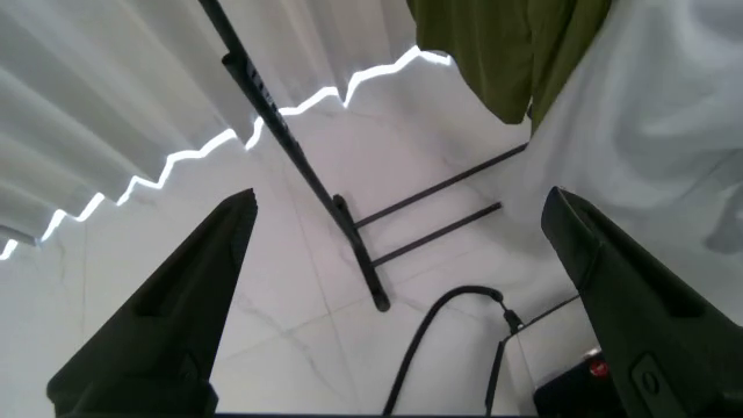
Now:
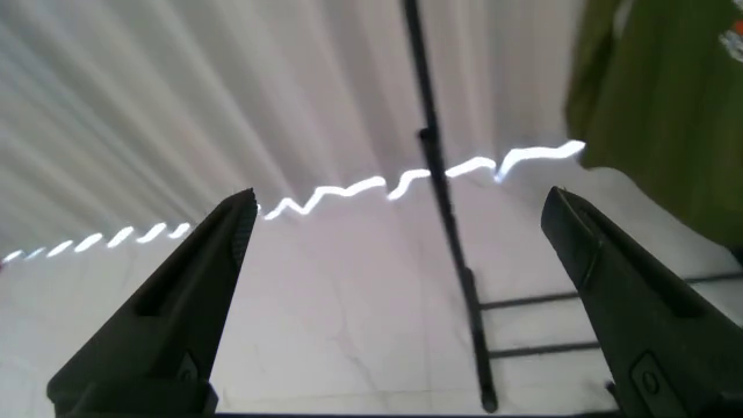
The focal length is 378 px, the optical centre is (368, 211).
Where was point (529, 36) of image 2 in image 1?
out of view
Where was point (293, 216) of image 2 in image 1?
[147, 194]
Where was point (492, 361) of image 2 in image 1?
[377, 269]
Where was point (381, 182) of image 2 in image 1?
[233, 134]
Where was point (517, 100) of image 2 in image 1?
[342, 22]
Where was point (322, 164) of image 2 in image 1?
[161, 130]
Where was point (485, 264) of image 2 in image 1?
[351, 186]
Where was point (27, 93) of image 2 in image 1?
out of view
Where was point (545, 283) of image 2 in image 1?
[405, 188]
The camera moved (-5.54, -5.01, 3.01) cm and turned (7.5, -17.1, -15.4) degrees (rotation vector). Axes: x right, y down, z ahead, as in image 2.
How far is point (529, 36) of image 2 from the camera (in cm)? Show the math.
Same point in image 1: out of view, so can't triangulate
Depth by eye ≈ 107.9 cm
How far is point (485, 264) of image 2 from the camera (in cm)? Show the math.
Same point in image 1: (351, 186)
Lens distortion: small
Corrected for the turn = (351, 186) rotated by (-7.5, 17.1, 15.4) degrees = (465, 247)
Shift in x = 465 - 485 = -20 px
Pixels from centre = 465 - 368 = 97 px
Depth = (focal length * move right - pixels from centre * move ahead) / shift = (378 * (-5.54) - 97 * 3.01) / (-20) = (-2094.12 - 291.97) / (-20) = -2386.09 / (-20) = 119.3 cm
